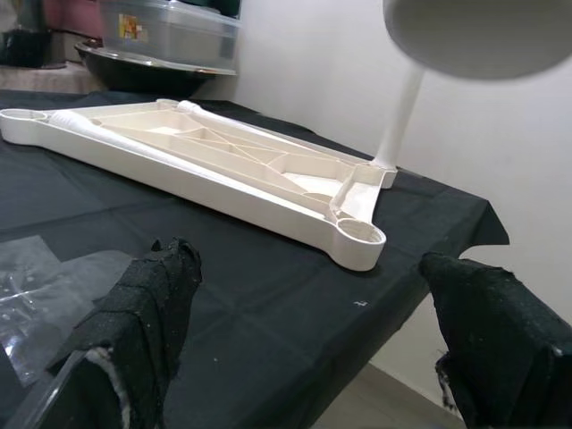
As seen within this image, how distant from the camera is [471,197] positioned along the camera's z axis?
757 mm

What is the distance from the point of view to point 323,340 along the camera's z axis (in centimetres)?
27.3

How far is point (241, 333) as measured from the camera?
0.862 ft

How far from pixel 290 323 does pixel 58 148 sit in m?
0.401

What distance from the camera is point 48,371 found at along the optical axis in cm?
5.6

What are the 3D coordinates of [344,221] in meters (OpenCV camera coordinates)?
(0.061, 0.007, 0.395)

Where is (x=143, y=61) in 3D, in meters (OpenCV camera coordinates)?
(-0.349, -0.367, 0.861)

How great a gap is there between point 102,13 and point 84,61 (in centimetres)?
14.4

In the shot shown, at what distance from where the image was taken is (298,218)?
0.398m

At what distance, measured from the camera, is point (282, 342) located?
26.4 cm

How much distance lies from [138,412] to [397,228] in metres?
0.476

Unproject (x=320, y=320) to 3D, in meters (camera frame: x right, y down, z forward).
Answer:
(0.026, 0.086, 0.295)

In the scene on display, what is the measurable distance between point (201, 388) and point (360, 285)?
0.614 feet

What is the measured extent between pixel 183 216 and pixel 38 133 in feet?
0.830

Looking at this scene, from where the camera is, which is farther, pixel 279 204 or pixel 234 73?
pixel 234 73

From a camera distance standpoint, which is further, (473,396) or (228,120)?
(228,120)

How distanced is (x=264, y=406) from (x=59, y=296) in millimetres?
165

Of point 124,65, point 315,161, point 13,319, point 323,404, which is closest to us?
point 13,319

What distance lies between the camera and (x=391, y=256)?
42.3cm

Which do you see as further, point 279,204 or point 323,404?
point 279,204

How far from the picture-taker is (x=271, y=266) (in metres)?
0.351

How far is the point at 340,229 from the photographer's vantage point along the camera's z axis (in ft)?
1.280

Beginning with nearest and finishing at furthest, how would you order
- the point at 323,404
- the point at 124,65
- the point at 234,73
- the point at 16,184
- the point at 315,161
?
the point at 323,404
the point at 16,184
the point at 315,161
the point at 124,65
the point at 234,73
